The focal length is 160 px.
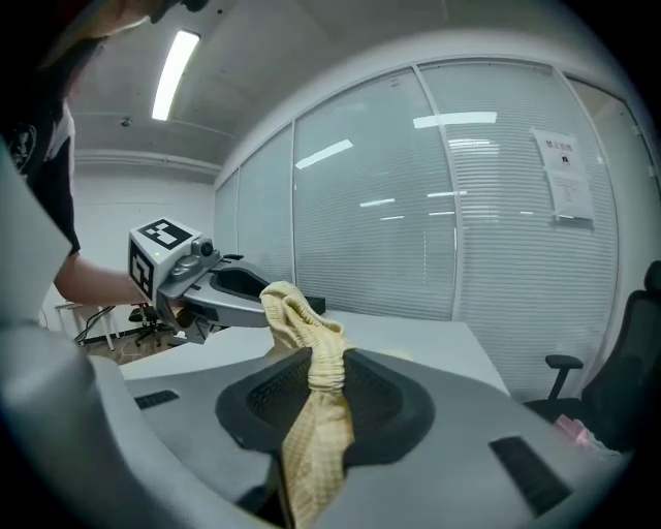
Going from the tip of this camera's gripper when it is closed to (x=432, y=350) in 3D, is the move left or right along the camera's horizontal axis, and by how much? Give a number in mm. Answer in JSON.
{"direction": "right", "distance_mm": 332}

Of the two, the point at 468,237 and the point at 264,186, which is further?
the point at 264,186

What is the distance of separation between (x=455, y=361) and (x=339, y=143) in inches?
50.43

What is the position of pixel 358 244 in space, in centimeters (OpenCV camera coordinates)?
(15.9, -14.1, 88.4)

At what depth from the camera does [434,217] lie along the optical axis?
0.649m

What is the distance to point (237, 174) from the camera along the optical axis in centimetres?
173.5

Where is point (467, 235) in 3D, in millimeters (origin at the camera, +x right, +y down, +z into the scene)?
(622, -155, 573)

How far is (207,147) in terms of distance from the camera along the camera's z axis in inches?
80.89

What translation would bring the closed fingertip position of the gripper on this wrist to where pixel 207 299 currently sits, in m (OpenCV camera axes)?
(-0.116, -0.023, 0.023)

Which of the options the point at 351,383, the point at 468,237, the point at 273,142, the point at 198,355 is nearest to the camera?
the point at 351,383

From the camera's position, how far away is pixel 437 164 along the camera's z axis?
601 mm

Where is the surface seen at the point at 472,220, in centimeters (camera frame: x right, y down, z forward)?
(64.3, -22.0, 55.1)

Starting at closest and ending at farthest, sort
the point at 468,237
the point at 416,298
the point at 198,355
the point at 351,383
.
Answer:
the point at 351,383, the point at 198,355, the point at 468,237, the point at 416,298

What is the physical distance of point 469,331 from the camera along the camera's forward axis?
49.2 cm

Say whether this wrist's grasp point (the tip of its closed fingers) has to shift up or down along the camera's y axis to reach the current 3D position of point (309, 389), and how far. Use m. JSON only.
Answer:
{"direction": "down", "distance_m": 0.032}

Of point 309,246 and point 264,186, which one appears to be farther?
point 264,186

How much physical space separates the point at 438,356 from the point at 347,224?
2.576 feet

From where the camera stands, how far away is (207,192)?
219.7cm

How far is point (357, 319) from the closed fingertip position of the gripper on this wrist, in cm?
67.6

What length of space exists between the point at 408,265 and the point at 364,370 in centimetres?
76.5

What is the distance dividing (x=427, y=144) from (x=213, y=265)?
101.2cm

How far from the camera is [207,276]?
15.8 cm

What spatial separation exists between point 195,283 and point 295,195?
116.5 centimetres

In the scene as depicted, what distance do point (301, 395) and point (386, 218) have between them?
84.0cm

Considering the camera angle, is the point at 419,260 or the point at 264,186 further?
the point at 264,186

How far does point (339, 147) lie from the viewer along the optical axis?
888mm

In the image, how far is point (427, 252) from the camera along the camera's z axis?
2.253ft
